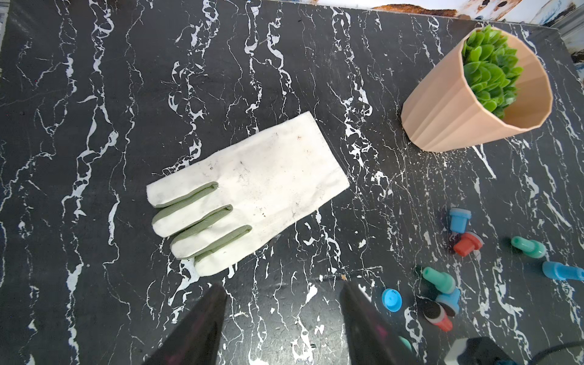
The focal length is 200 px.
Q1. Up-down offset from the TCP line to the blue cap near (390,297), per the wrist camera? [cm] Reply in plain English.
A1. According to the wrist camera, the blue cap near (390,297) sits relative to the claw's center line at 18.2 centimeters down.

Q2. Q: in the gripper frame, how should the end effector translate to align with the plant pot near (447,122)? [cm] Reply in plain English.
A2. Centering the claw on the plant pot near (447,122) means moving it 21.8 centimeters to the right and 2.7 centimeters up.

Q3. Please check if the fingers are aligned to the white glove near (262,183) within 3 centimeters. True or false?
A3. False

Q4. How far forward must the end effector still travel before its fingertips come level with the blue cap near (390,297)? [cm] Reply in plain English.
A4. The along-axis distance from the fingertips to the blue cap near (390,297) works out to 12.3 centimeters.

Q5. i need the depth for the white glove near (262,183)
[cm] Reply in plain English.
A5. The distance from the camera to the white glove near (262,183) comes out to 28.5 centimeters.

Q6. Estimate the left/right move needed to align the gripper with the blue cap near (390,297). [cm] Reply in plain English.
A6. The TCP must translate sideways to align with the blue cap near (390,297), by 14.8 centimeters to the right.

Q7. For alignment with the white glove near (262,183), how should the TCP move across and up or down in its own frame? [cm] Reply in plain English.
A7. The alignment correction needed for the white glove near (262,183) in the gripper frame is 3.2 centimeters to the left and 4.6 centimeters down.

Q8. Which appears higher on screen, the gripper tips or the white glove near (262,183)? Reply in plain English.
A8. The white glove near (262,183) is higher in the photo.

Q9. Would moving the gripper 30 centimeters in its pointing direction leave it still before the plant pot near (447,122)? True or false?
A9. False

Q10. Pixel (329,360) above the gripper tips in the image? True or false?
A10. False.

